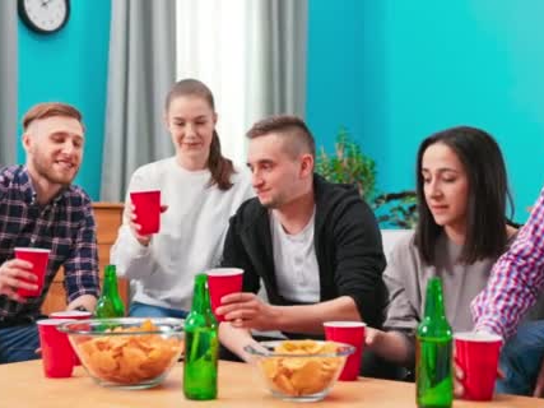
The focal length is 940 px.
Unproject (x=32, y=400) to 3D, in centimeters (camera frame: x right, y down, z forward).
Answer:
(-48, 39, 188)

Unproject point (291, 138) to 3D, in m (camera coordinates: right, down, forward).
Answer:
(0.06, -0.21, 3.01)

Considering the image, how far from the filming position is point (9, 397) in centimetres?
192

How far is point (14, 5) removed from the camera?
4.63 metres

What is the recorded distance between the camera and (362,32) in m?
6.73

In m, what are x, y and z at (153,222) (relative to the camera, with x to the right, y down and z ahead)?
(-0.36, 0.06, 2.87)

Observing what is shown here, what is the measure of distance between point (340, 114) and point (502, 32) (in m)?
1.28

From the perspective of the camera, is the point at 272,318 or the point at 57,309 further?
the point at 57,309

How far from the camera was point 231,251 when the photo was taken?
10.1 ft

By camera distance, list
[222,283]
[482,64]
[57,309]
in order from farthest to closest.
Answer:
[482,64], [57,309], [222,283]

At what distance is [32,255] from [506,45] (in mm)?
4321

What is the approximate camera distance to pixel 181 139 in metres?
3.49

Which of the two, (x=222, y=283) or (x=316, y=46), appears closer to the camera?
(x=222, y=283)

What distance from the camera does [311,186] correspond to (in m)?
3.04

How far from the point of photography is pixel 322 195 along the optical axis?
3.02 m

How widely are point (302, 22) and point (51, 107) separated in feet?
11.1

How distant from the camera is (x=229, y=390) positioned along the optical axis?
197 cm

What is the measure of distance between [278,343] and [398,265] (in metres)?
0.75

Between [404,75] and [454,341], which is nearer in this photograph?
[454,341]

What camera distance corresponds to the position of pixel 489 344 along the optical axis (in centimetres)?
180

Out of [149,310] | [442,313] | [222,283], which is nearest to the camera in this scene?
[442,313]

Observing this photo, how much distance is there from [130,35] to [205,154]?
186 centimetres

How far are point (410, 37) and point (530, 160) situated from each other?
126cm
